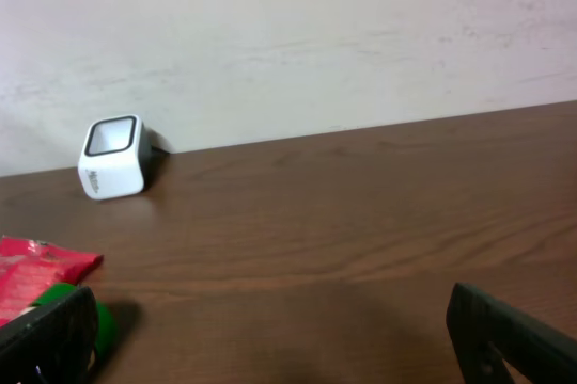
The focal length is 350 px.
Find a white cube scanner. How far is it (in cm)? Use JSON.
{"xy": [115, 150], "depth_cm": 49.3}
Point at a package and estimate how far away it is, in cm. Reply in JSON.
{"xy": [30, 265], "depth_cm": 34.1}
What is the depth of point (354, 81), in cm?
56.0
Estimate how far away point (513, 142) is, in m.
0.48
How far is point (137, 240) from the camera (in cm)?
41.3
